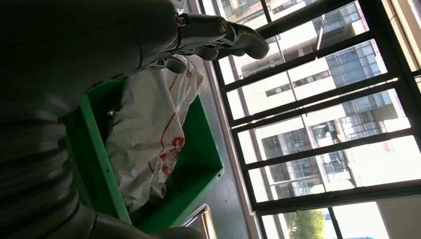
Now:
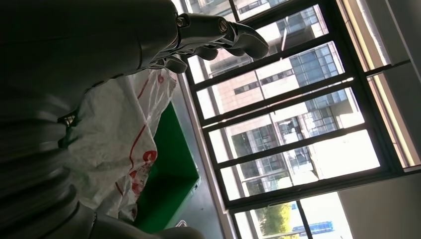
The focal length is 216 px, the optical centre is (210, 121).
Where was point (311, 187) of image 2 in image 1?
[346, 195]
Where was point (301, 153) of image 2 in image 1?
[337, 159]
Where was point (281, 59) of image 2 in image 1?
[316, 58]
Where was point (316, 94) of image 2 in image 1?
[355, 95]
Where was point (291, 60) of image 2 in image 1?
[328, 60]
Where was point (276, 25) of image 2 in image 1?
[312, 24]
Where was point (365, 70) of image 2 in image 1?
[413, 70]
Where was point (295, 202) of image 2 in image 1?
[327, 210]
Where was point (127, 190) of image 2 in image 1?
[158, 170]
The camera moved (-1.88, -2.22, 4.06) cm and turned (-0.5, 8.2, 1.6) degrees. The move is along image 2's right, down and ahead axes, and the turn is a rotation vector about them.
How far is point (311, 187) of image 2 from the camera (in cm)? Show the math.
Same point in image 1: (346, 195)
Lens distortion: small
Corrected for the turn = (346, 195) rotated by (0.5, -8.2, -1.6) degrees = (308, 184)
Parallax in x = 308 - 311 = -3 px, too small to triangulate
Depth ≈ 259.4 cm
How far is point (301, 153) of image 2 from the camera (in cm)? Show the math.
Same point in image 1: (337, 159)
Lens distortion: small
Corrected for the turn = (337, 159) rotated by (0.5, -8.2, -1.6) degrees = (299, 152)
Parallax in x = 299 - 301 = -2 px, too small to triangulate
Depth ≈ 265.0 cm
